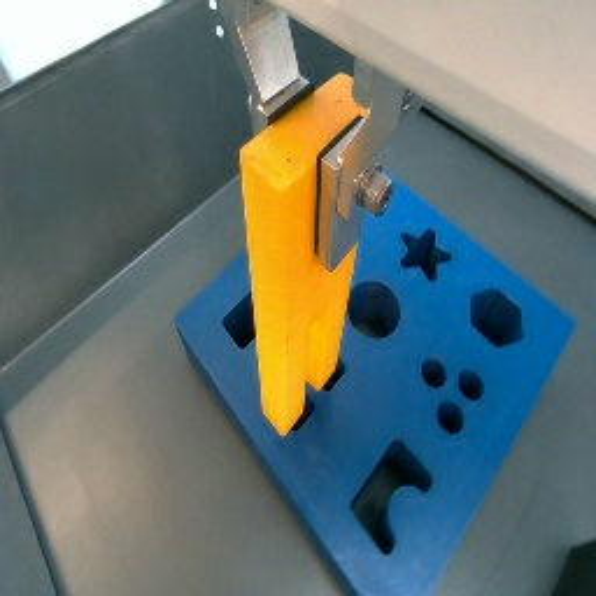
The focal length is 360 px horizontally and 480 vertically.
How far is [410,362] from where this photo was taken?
0.270m

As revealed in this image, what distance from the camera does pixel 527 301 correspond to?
28.9 cm

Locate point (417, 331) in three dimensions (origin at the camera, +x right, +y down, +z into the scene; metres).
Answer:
(0.098, 0.020, 0.281)

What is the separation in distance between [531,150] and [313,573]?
0.833ft

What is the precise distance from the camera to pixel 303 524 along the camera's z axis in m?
0.245

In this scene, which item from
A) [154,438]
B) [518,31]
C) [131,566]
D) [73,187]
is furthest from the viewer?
[73,187]

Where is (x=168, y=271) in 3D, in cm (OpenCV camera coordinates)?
(-12.8, -2.1, 38.0)

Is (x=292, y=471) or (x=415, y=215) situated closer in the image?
(x=292, y=471)

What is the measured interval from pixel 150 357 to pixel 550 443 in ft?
1.131

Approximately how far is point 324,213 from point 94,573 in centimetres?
26.3

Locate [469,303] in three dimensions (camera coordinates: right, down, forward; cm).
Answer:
(14.3, 0.4, 29.0)

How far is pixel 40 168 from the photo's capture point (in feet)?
1.001

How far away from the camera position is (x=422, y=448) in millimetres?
242

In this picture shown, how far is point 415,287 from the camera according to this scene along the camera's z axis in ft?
0.981

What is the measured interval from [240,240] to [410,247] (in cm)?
17.6

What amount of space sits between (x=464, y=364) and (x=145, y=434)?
0.257 meters

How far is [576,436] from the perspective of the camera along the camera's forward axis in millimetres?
290

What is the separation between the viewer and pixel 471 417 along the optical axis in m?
0.250

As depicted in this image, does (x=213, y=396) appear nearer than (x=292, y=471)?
No

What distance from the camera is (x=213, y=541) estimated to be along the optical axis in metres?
0.265

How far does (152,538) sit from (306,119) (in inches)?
9.98

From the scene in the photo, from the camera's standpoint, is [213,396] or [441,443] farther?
[213,396]

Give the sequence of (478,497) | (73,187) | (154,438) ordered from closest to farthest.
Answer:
(478,497) < (154,438) < (73,187)
